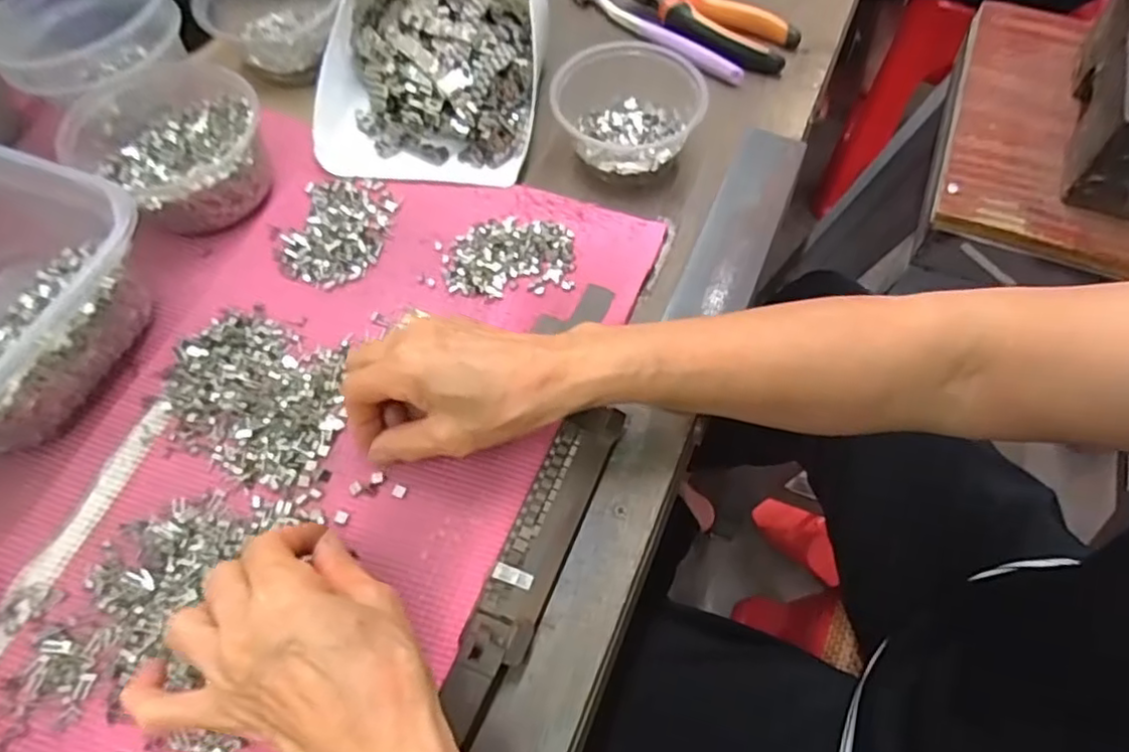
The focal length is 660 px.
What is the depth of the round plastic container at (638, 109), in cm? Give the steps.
Edge pixels: (548, 102), (708, 102)
Real size: about 11.7 cm
Apparent size = 708 - 548 = 160 px
Distance from the camera = focal length * real size / apparent size = 660 * 11.7 / 160 = 48.3 cm
